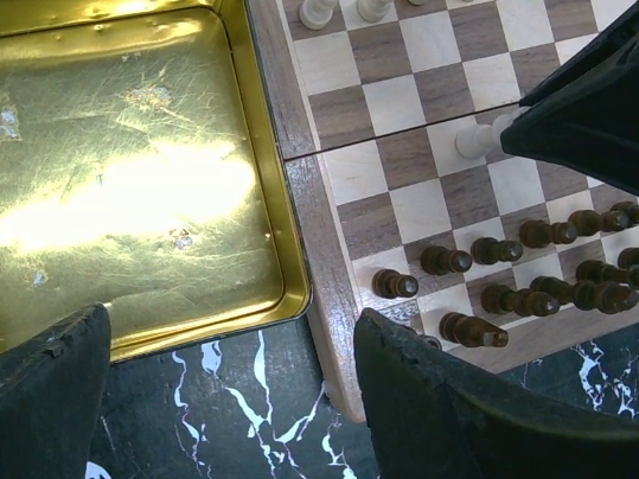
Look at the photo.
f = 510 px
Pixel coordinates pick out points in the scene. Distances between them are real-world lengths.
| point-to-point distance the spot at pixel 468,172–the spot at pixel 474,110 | 3.4 centimetres. |
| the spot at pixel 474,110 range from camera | 30.1 centimetres. |
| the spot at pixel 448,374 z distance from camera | 9.7 centimetres. |
